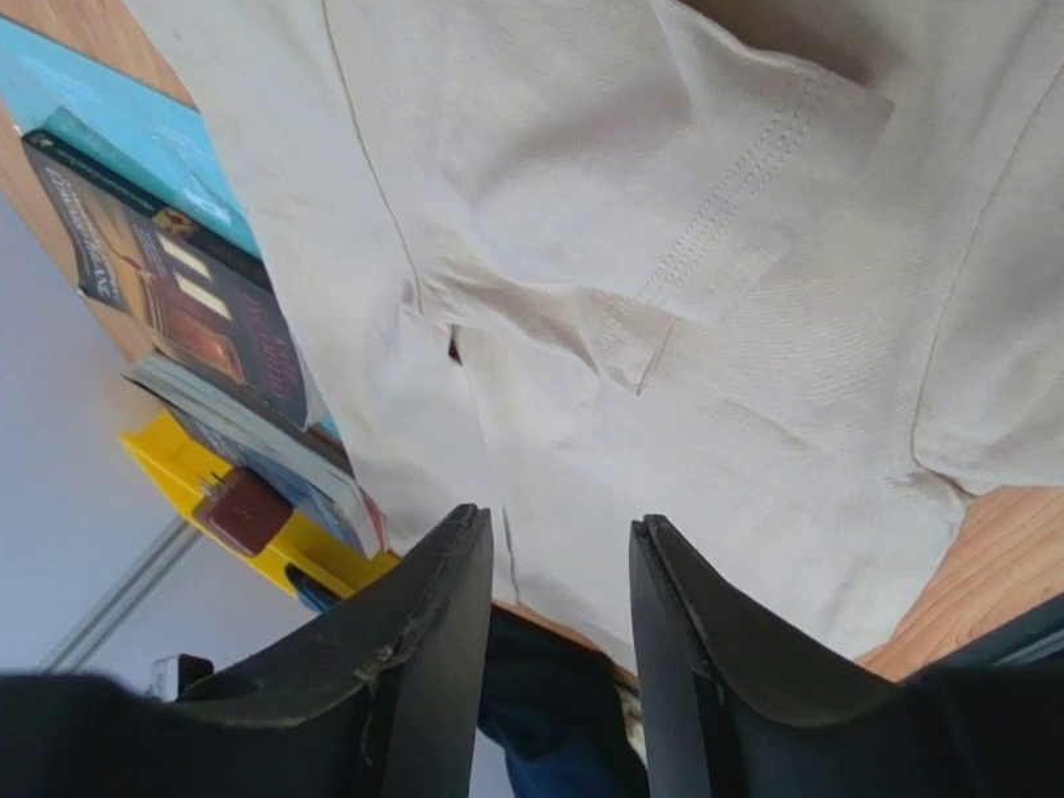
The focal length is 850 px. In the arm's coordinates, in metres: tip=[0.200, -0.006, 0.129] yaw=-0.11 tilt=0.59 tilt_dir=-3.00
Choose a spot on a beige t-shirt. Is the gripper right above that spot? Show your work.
Beige t-shirt: pixel (756, 236)
Where the gripper would land: (776, 196)
Gap right in the picture: about -0.002 m
Gap up in the picture: about -0.014 m
Picture right, in the arm's axes = (cos(yaw), sin(yaw)) = (cos(-0.11), sin(-0.11)) = (0.994, -0.110)
Picture up, in the arm's axes = (-sin(yaw), cos(yaw)) = (0.110, 0.994)
Move = gap right * picture right + gap up * picture up = -0.002 * (0.994, -0.110) + (-0.014) * (0.110, 0.994) = (-0.004, -0.014) m
Goal = tip + move = (0.200, -0.006) + (-0.004, -0.014) = (0.196, -0.020) m
Length of the move = sqrt((-0.004)^2 + (-0.014)^2) = 0.015 m
Lined up (within 0.02 m)? 0.015 < 0.02, so yes
